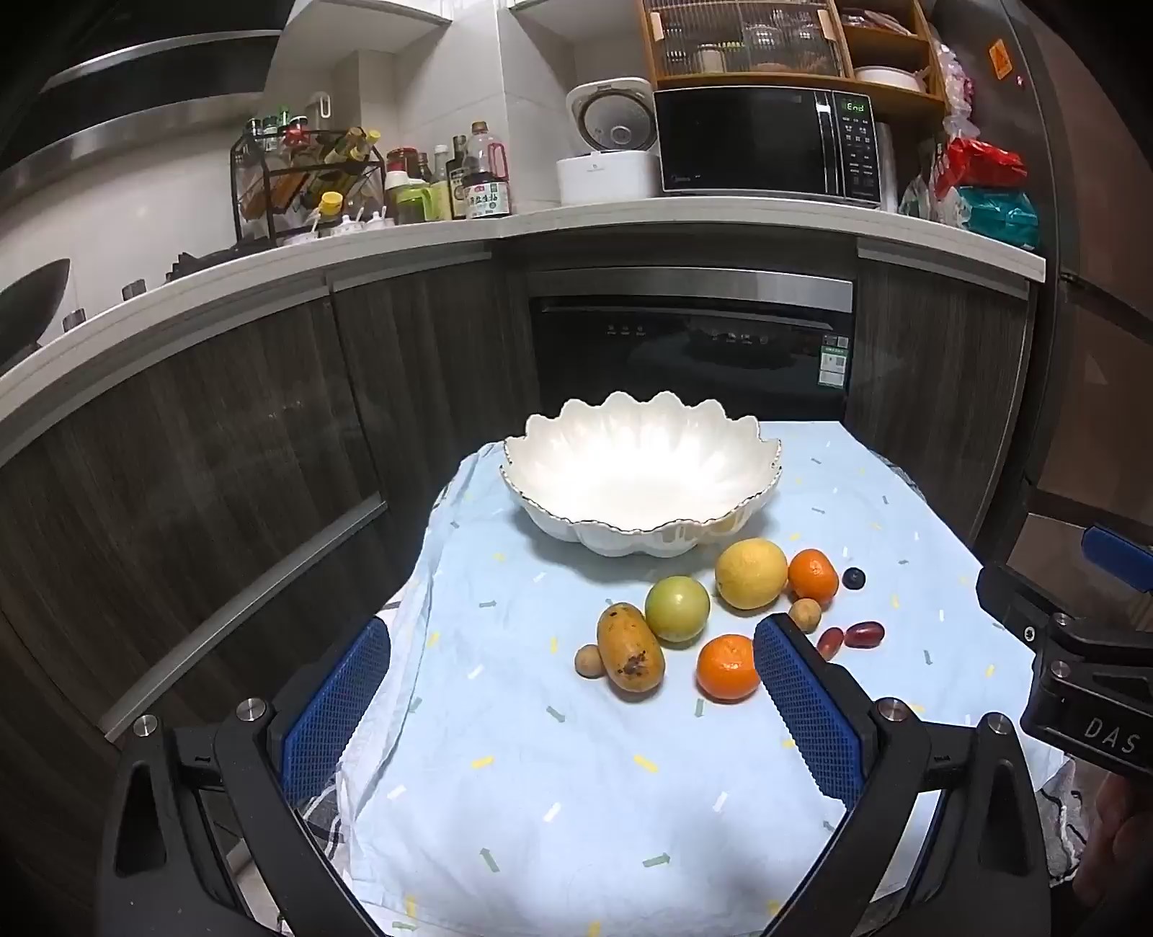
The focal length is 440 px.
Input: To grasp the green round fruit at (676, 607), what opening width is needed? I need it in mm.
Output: 46 mm
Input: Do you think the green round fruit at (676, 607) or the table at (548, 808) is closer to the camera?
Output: the table
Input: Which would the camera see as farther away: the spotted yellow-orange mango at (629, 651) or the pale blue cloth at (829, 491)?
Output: the pale blue cloth
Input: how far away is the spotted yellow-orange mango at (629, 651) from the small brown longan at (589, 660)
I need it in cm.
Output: 3.8 cm
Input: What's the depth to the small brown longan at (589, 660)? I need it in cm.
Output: 28.0 cm
